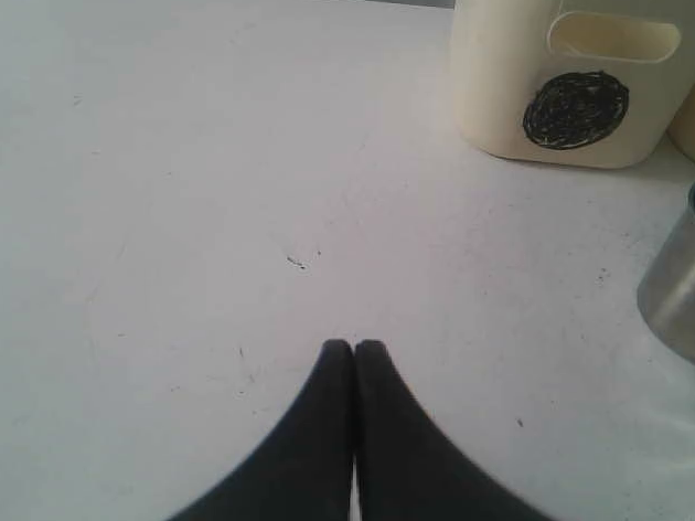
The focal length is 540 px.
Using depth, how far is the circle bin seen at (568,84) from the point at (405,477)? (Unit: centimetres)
~23.9 centimeters

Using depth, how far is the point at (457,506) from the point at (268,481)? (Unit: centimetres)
~2.3 centimeters

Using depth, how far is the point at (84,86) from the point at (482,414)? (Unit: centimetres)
~32.0 centimeters

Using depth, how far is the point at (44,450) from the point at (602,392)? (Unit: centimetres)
~19.2 centimeters

